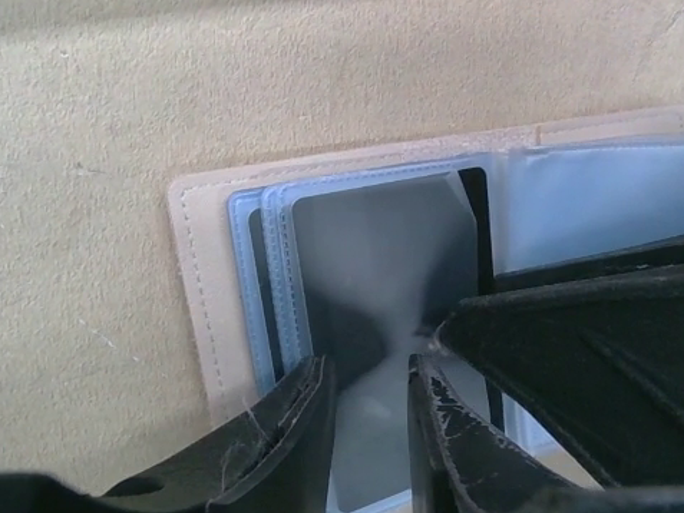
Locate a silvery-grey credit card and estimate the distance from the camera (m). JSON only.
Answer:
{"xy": [380, 250], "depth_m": 0.159}

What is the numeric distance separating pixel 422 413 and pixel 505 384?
0.05m

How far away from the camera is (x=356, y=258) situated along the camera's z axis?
6.21 inches

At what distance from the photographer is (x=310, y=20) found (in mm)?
150

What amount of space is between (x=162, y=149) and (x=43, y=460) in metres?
0.08

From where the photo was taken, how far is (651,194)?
0.19m

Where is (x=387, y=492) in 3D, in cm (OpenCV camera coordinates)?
(1.4, 6.8, 17.5)

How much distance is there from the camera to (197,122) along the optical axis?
0.477ft

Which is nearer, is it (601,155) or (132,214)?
(132,214)

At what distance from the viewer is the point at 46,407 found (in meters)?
0.14

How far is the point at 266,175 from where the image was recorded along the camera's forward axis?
0.497ft

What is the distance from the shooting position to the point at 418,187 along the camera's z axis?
160 mm

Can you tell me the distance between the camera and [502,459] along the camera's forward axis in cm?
8.1

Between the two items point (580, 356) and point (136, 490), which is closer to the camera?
point (136, 490)

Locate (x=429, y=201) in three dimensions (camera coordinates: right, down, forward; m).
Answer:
(0.023, -0.015, 0.162)

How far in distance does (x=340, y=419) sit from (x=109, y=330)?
0.06 m

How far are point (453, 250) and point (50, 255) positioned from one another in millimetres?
97
